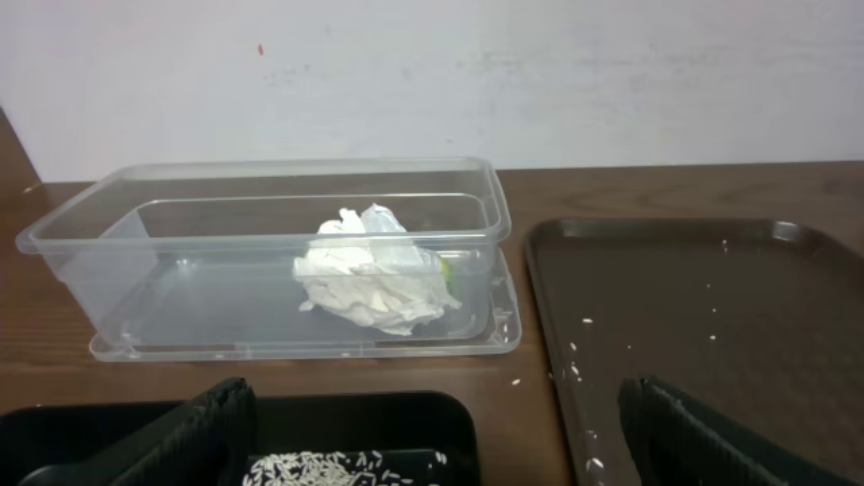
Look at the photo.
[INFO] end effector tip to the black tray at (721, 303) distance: 14.1 inches
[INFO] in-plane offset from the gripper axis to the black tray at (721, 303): right: 9.4 inches, then down: 5.2 inches
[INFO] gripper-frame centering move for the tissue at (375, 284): left: 1.7 inches, then down: 3.8 inches
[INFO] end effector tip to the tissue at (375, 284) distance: 9.0 inches
